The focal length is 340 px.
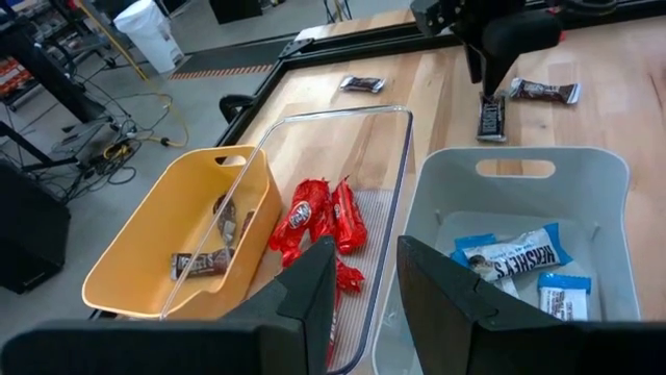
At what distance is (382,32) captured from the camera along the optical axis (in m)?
0.62

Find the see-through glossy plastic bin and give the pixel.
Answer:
[380, 156]

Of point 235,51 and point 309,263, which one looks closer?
point 309,263

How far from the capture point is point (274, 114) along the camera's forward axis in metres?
0.58

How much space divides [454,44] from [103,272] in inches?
22.25

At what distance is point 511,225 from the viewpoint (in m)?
0.30

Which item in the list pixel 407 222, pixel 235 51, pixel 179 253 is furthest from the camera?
pixel 235 51

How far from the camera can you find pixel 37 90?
13.669 ft

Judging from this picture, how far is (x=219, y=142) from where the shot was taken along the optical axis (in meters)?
0.54

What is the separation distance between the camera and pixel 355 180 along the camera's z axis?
0.41 m

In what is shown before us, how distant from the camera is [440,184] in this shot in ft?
0.99

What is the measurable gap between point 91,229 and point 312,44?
7.233ft

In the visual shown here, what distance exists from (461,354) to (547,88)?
43.2cm

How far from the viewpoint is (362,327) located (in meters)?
0.29

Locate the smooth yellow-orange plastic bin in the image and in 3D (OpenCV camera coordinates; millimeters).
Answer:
(146, 250), at (-214, 68, 379)

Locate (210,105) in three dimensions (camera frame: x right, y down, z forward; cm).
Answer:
(-104.3, -70.5, 279.9)

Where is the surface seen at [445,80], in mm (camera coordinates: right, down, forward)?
(159, -158, 485)

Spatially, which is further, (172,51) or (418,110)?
(172,51)

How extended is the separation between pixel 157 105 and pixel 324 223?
337.9 cm
